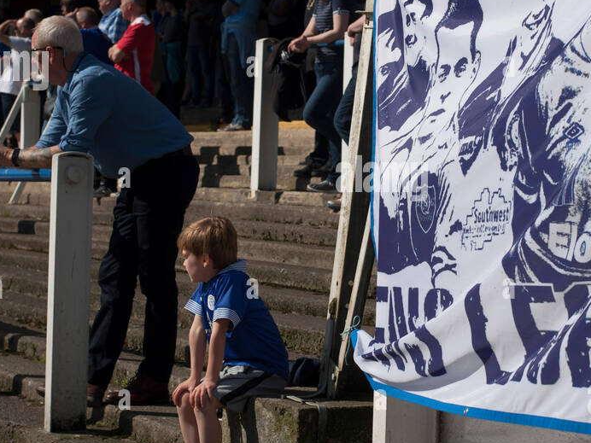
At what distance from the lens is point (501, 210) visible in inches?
121

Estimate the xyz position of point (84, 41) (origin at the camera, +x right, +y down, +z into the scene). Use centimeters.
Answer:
(-167, -144, 877)

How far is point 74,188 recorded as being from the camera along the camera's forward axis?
203 inches

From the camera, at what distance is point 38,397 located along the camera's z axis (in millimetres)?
5876

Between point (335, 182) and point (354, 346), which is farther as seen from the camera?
point (335, 182)

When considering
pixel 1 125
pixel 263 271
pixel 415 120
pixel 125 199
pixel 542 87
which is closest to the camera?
pixel 542 87

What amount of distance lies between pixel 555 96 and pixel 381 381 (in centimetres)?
120

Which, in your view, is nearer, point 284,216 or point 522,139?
point 522,139

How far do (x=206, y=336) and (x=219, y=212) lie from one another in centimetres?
396

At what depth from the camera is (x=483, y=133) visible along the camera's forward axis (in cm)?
321

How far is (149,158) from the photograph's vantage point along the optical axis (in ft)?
17.0

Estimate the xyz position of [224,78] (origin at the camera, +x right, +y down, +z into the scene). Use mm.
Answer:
(-881, -1774, 13554)

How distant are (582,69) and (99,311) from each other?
318 cm

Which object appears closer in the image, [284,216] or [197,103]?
[284,216]

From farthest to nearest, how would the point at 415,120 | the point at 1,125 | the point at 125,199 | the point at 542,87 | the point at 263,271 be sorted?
the point at 1,125 > the point at 263,271 > the point at 125,199 > the point at 415,120 > the point at 542,87

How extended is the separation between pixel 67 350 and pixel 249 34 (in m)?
6.65

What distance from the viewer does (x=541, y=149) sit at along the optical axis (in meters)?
2.93

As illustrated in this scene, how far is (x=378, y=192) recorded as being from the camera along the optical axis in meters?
3.76

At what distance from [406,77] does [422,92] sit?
15 cm

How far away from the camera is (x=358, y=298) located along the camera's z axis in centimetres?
427

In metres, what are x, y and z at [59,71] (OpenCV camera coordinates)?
(-1.12, -0.72, 5.27)

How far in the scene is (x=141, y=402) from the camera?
206 inches

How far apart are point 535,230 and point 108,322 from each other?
2.87 metres
